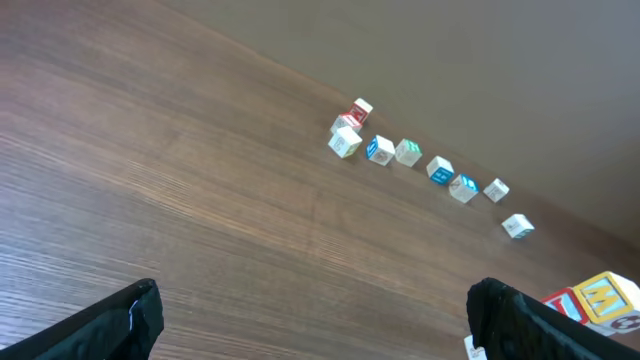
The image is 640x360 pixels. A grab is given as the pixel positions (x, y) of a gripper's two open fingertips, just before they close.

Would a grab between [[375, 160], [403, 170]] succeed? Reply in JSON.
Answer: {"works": false, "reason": "finger_hits_object"}

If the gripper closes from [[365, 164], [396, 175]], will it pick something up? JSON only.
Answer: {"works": false, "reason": "misses"}

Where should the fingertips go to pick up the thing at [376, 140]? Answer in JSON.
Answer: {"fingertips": [[367, 138], [384, 172]]}

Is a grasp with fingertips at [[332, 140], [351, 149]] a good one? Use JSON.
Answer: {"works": false, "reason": "too_narrow"}

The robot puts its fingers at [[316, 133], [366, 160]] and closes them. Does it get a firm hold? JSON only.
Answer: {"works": true}

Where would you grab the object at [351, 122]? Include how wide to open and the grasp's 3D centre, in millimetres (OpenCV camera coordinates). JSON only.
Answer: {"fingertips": [[329, 133], [360, 152]], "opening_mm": 54, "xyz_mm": [34, -55, 477]}

